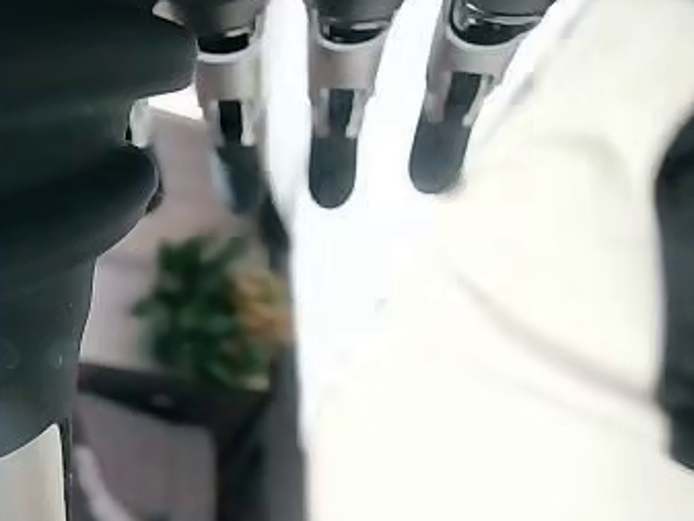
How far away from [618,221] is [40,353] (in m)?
0.390

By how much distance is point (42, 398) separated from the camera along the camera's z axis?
0.223ft

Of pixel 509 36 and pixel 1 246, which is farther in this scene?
pixel 509 36

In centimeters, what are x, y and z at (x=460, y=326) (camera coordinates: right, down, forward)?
(8.3, 4.9, 50.1)

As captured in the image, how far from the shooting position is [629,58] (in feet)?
1.413

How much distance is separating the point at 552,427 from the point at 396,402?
17.5 cm

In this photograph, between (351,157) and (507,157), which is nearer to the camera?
(351,157)

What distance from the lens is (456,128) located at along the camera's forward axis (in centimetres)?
15.8

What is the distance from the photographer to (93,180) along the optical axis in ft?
0.208

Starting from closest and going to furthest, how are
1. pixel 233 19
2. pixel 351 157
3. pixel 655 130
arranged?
pixel 233 19 < pixel 351 157 < pixel 655 130

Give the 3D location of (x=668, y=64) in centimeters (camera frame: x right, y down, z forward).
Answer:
(17.0, -10.2, 40.8)

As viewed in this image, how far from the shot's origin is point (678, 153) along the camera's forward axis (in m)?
0.382

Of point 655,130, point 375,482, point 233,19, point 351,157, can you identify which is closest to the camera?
point 233,19

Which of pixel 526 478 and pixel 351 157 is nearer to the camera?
pixel 351 157

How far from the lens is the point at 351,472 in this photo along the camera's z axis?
2.061ft

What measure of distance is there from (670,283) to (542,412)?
10.5 centimetres

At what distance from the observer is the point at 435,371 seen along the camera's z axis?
1.707ft

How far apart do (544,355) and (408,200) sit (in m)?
0.228

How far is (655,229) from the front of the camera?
0.384 meters

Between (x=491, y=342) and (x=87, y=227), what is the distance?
16.90 inches

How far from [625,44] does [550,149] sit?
6.8 centimetres

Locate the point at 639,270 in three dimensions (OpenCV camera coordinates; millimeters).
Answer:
(156, 8, 388)

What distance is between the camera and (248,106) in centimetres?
15.5
